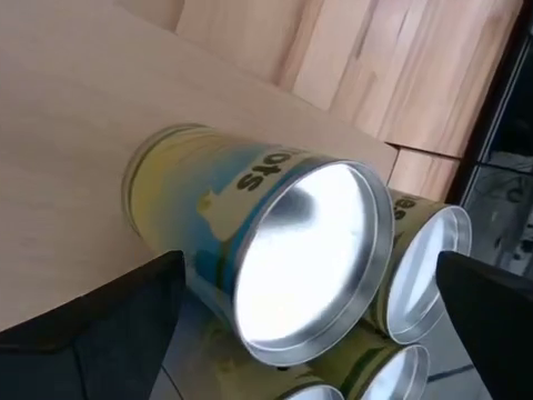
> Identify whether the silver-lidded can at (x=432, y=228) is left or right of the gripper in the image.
right
